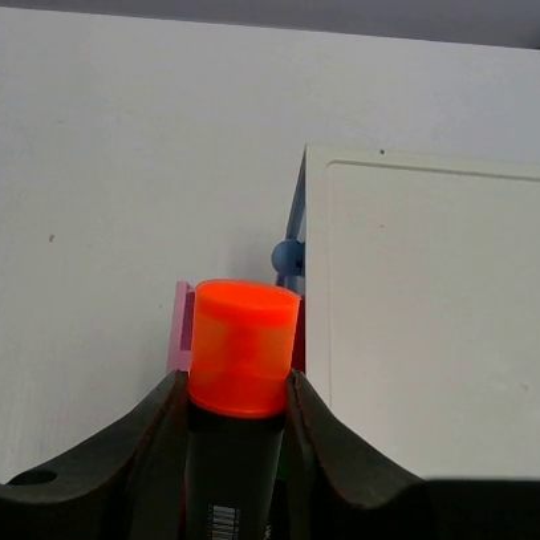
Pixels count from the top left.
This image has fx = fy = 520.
<question>will need to grip the orange cap, how wide is it
Reply in plain English.</question>
<answer>The true width of the orange cap is 0.025 metres.</answer>
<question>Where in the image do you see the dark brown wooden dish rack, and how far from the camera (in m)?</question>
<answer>I don't see the dark brown wooden dish rack anywhere in the frame.</answer>
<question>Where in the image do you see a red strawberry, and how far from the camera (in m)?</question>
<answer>The camera can't see the red strawberry from here.</answer>
<question>Point to the white-topped box.</question>
<answer>(x=484, y=320)</answer>
<question>At which pixel can you see the blue knob, and how far away, in m?</question>
<answer>(x=289, y=255), 0.261 metres</answer>
